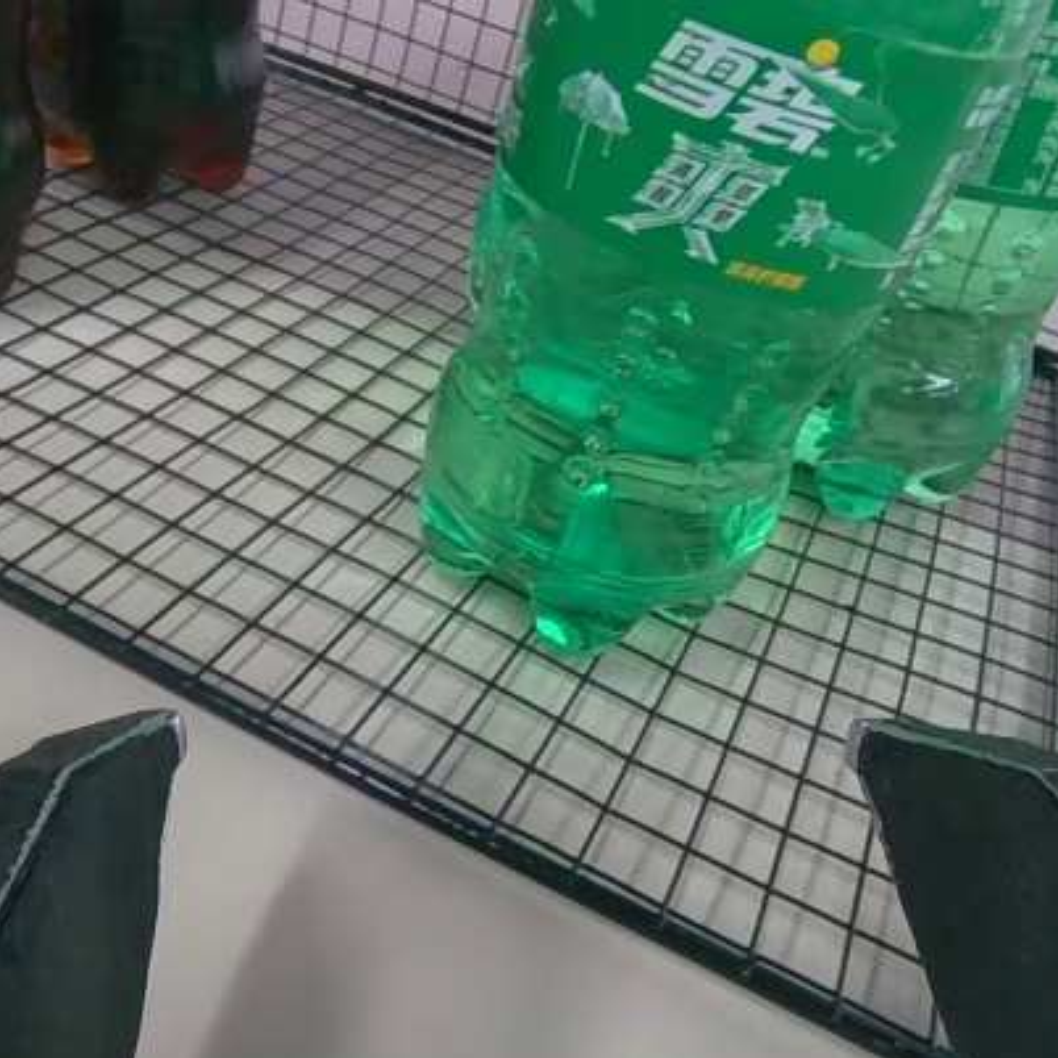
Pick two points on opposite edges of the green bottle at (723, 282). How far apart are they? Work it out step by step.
Physical span ≈ 5.9 cm
Endpoints: (497, 158), (850, 352)
Span in pixels = √((850 - 497)² + (352 - 158)²) = 403 px
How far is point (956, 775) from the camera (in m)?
0.086
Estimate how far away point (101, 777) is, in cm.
8.1
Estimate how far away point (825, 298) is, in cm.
13.9
